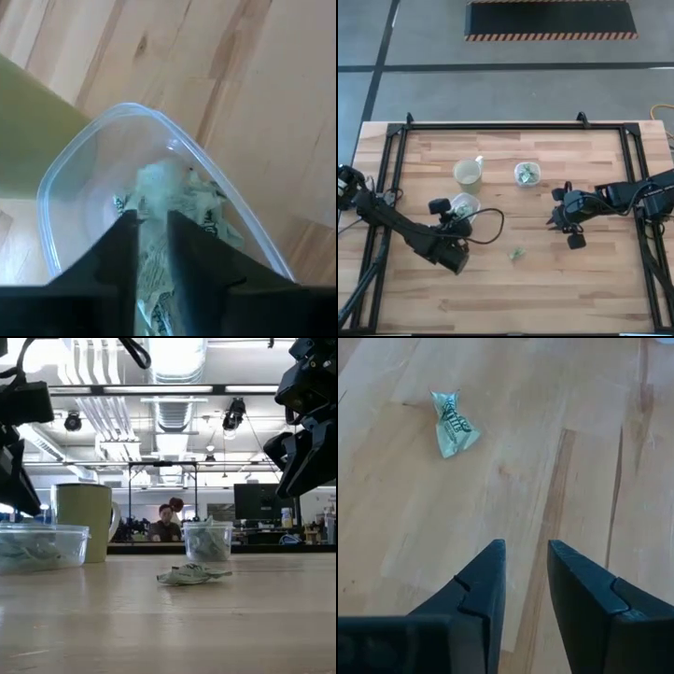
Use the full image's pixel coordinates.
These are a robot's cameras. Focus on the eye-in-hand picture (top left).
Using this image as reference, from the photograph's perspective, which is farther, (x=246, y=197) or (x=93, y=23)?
(x=93, y=23)

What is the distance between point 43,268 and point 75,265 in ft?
0.588

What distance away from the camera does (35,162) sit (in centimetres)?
17.2

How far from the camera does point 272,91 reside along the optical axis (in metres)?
0.172

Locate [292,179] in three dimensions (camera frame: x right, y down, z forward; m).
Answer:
(0.060, 0.006, 0.157)

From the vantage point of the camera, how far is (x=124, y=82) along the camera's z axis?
0.736ft

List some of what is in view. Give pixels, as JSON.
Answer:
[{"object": "wide clear bin", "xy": [68, 182]}]

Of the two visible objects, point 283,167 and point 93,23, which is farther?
point 93,23

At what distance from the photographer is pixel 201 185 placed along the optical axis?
0.548 feet

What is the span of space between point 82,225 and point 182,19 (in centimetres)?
15.6

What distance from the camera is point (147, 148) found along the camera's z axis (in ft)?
0.656

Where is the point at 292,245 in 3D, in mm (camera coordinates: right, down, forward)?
(57, 36, 149)

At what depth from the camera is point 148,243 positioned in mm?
158

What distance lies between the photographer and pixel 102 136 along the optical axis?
0.723 ft

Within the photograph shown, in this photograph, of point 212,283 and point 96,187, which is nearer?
point 212,283

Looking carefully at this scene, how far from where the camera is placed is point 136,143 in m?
0.205

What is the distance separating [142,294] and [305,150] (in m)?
0.105
